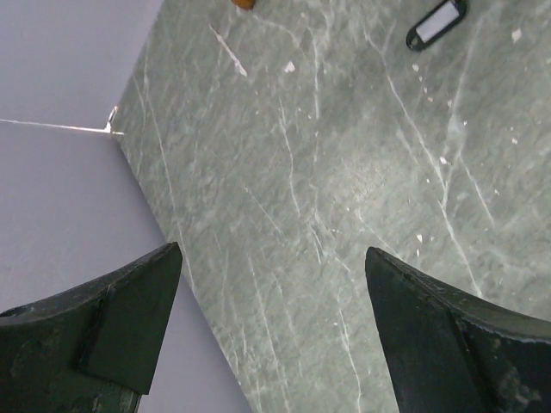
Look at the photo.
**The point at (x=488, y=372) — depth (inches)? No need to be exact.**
It's about 3 in away.

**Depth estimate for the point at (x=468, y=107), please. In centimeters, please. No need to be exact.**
Roughly 26 cm from the viewpoint.

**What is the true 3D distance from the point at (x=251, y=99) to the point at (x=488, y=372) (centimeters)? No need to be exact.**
About 38 cm.

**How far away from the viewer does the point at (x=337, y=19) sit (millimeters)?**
Somewhere near 328 mm.

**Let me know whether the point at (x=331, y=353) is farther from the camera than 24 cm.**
yes

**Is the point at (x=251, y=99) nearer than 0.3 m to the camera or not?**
no

